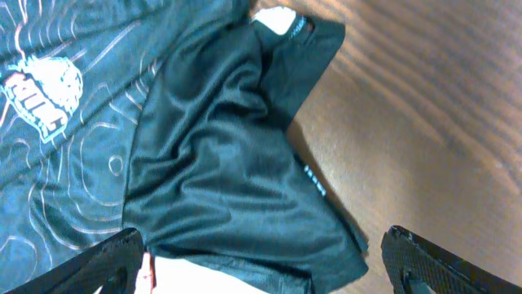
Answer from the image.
If we drive the gripper forward 6cm, do the fingertips go past the point where they'd be even with the logo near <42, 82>?
A. No
B. Yes
A
Would a person carrying the cloth near <157, 86> over to the logo have to move it toward the right or the left side of the photo?
A. left
B. right
A
Quick check: if the gripper pushes 20cm straight ahead, do the fingertips stop short of the cloth near <157, 86>?
A. No
B. Yes
A
